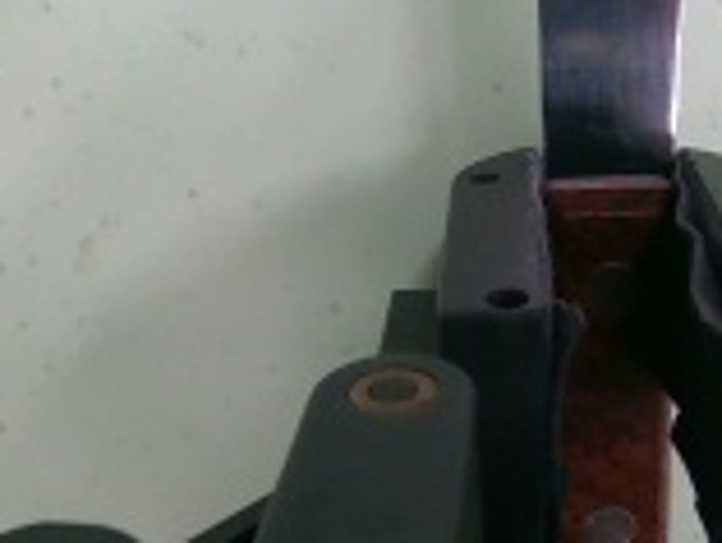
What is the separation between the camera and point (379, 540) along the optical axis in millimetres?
61

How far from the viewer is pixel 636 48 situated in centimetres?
9.3

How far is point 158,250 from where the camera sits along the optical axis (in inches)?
4.16

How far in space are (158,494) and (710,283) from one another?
0.204ft

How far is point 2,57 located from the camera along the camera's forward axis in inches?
3.91

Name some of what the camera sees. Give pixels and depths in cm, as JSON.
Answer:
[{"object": "knife", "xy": [609, 306], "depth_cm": 9.6}]

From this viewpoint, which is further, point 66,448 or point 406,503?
point 66,448

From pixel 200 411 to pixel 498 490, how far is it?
40mm

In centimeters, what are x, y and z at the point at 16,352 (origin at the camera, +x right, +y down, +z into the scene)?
(-3.3, 0.8, 10.5)

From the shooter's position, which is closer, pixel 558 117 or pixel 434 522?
pixel 434 522

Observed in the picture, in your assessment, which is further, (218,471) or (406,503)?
(218,471)

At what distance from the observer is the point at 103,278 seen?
0.345ft

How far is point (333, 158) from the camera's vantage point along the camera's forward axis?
10.7 cm

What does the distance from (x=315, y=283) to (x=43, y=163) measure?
2.9 centimetres

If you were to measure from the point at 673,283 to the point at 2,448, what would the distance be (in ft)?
0.224

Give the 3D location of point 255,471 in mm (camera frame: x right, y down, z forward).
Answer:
(-11, 22, 112)

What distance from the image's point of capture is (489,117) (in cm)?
10.7

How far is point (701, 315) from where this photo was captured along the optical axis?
0.081m
